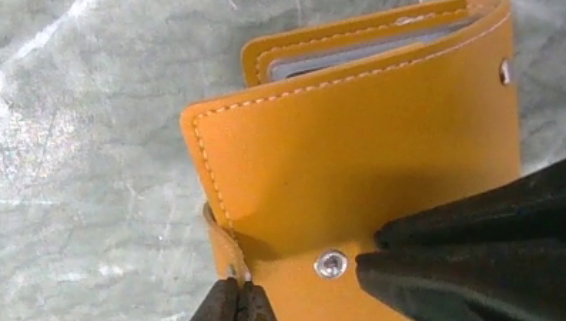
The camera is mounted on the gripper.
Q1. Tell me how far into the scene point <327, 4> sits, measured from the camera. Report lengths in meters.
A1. The camera is 0.160 m from point <327, 4>.

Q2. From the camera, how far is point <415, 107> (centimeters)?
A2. The camera is 14.9 cm from point <415, 107>.

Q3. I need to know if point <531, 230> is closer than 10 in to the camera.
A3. Yes

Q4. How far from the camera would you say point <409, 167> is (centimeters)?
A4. 15.4 cm, roughly.

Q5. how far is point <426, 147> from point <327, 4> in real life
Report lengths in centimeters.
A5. Looks like 4.4 cm.

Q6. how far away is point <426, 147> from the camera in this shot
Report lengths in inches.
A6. Point <426, 147> sits about 6.0 in away.

